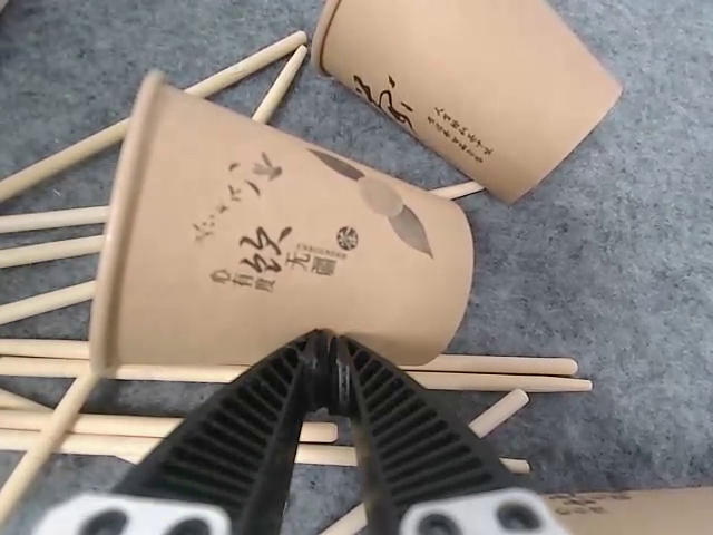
* **nearer item, the spot at pixel column 292, row 383 vs the spot at pixel column 97, row 243:** spot at pixel column 292, row 383
* **the spot at pixel column 539, row 464 z-depth (meters):** 0.166
* **distance from camera to the spot at pixel column 539, row 476 (meters):** 0.165
* **farther item, the spot at pixel column 185, row 136 vs the spot at pixel column 519, row 135:** spot at pixel column 519, row 135
